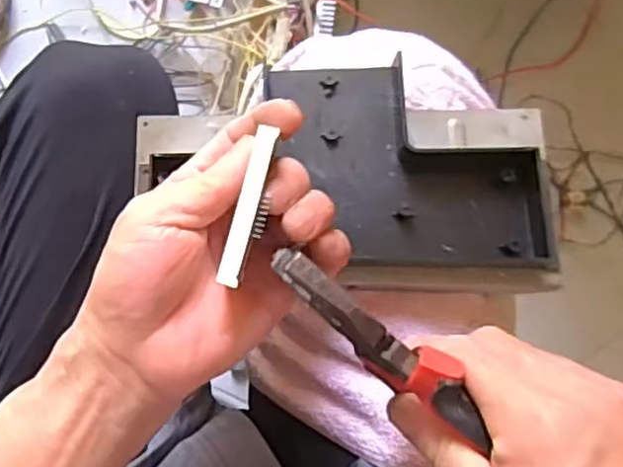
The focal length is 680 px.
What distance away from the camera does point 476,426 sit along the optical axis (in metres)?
0.302

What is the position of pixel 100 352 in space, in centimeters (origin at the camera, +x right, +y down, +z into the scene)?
(-9.6, 5.4, 29.9)

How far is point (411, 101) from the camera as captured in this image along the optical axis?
42.6 cm

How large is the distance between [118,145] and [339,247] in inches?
6.54

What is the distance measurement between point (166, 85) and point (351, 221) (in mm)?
154

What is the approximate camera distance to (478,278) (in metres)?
0.415

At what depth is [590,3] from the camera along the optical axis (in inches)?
33.93

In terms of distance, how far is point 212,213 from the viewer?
1.003 feet

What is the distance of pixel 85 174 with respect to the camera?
1.302ft

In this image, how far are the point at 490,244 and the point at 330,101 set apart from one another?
0.390 feet

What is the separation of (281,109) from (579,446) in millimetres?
171

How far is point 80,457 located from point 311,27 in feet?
1.869

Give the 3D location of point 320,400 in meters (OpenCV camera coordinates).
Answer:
(0.001, 0.099, 0.429)

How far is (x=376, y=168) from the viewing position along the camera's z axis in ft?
1.350

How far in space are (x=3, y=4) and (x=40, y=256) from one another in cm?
49.9

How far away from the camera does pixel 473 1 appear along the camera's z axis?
2.766ft

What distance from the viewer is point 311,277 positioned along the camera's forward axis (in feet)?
0.942

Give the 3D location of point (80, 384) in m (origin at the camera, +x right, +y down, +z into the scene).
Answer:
(-0.107, 0.070, 0.302)
